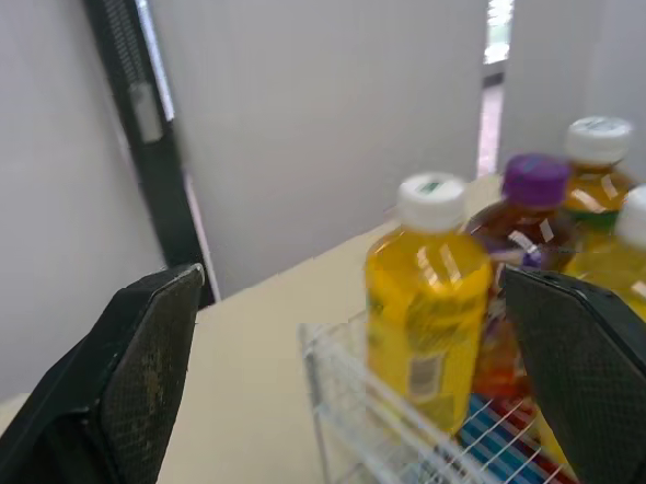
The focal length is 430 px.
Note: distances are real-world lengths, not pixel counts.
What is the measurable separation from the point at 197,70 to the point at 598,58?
759mm

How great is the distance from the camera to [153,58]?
0.57 metres

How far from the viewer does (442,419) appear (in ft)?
0.81

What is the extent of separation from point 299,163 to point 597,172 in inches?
23.44

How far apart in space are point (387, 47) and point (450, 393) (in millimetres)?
735

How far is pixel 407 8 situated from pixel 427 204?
0.75m

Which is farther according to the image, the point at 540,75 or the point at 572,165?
the point at 540,75

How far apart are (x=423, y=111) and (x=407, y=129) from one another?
0.06 meters

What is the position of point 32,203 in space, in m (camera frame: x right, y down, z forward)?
(-0.395, -0.053, 0.572)

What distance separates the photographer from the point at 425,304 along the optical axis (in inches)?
7.99

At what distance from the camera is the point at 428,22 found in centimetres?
84.7

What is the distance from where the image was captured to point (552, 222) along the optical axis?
0.766ft

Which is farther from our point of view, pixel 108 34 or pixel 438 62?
pixel 438 62

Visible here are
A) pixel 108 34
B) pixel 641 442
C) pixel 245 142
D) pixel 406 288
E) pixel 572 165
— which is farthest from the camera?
pixel 245 142

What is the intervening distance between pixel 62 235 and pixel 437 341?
58.9 centimetres

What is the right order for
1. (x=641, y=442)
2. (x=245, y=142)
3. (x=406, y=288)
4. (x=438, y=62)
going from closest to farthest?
(x=641, y=442) → (x=406, y=288) → (x=245, y=142) → (x=438, y=62)

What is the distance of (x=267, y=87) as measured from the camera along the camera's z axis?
0.71 meters

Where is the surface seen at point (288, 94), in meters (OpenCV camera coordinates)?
(-0.059, -0.253, 0.736)

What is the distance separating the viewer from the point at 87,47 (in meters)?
0.54

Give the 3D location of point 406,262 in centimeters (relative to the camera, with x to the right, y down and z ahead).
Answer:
(4.0, 1.0, 20.9)

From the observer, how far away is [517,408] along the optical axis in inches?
12.61

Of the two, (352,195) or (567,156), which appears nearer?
(567,156)

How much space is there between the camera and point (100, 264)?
2.152 feet
